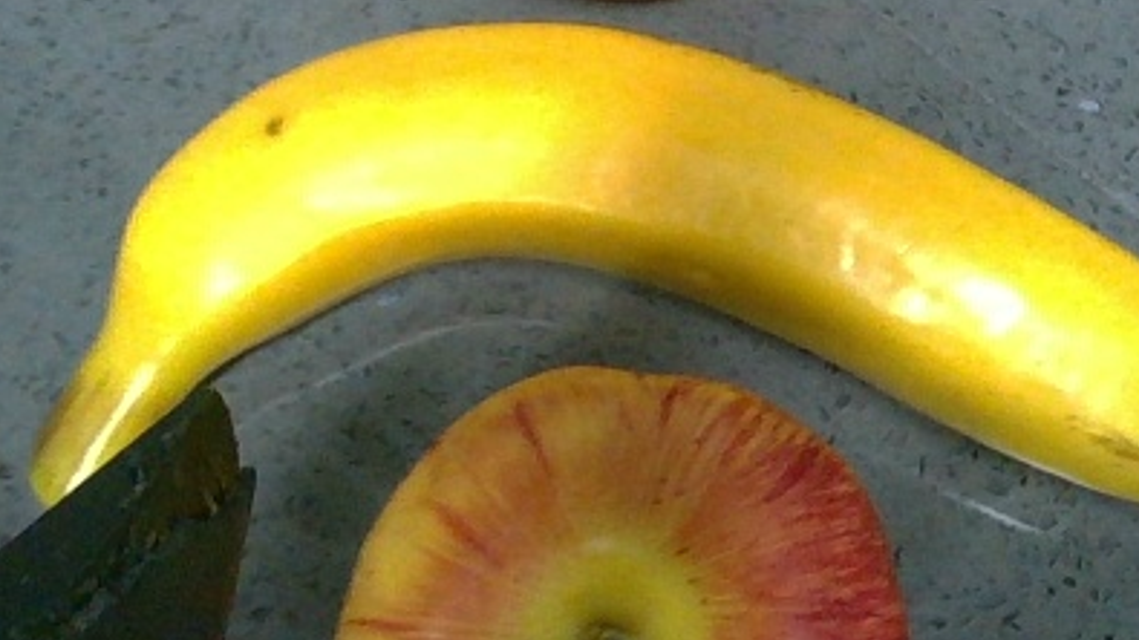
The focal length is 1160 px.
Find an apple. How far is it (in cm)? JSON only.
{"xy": [621, 627], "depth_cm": 12.6}
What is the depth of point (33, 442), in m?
0.19
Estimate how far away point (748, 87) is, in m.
0.18
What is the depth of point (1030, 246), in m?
0.17
